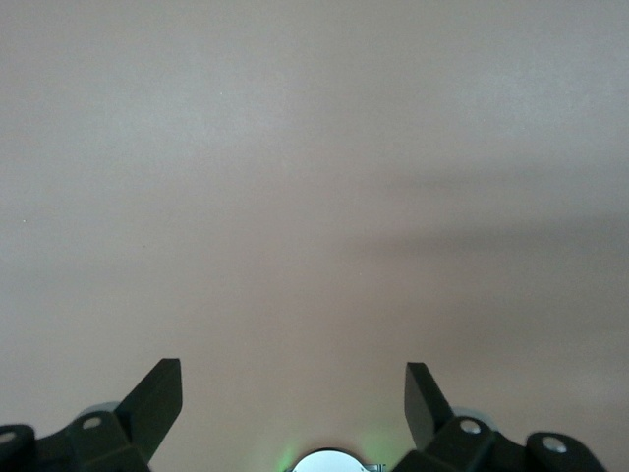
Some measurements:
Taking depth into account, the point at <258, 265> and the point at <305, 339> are 0.152 m apart.
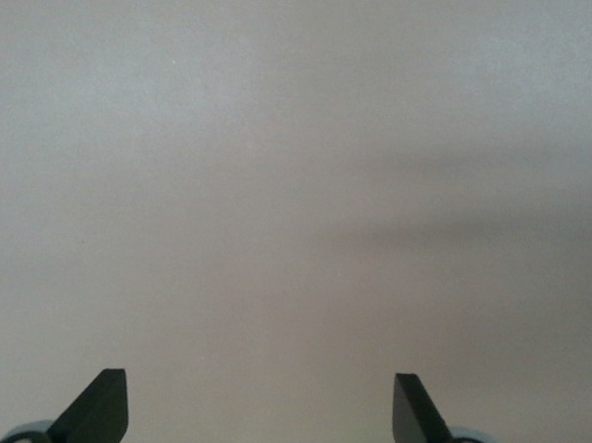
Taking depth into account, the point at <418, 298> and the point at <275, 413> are 0.269 m apart.
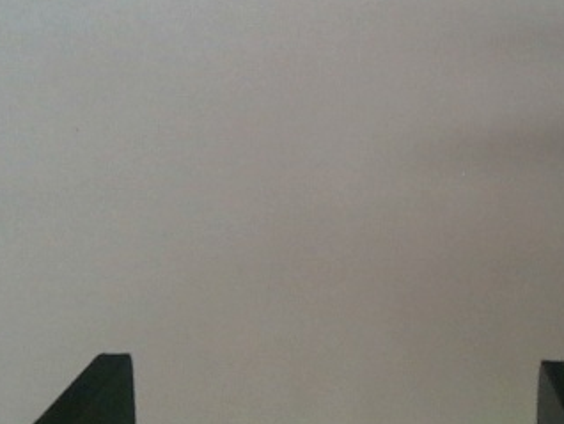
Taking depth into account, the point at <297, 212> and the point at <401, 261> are 0.109 m apart.
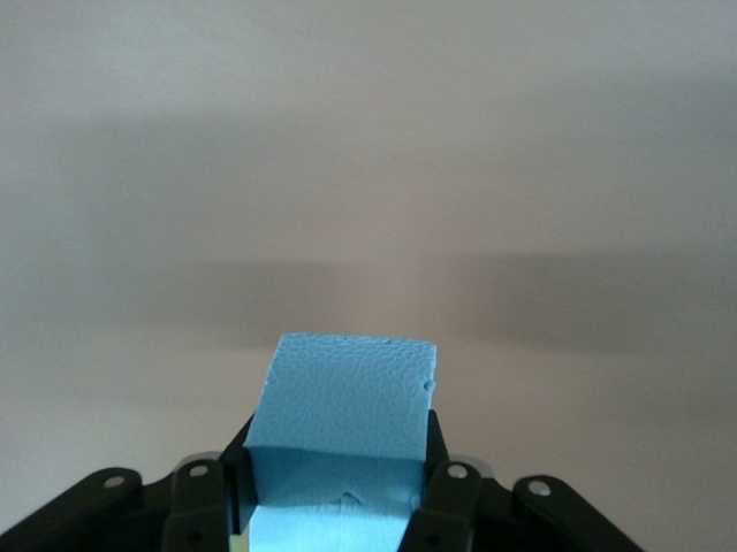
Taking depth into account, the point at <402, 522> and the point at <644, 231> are 0.232 m apart.
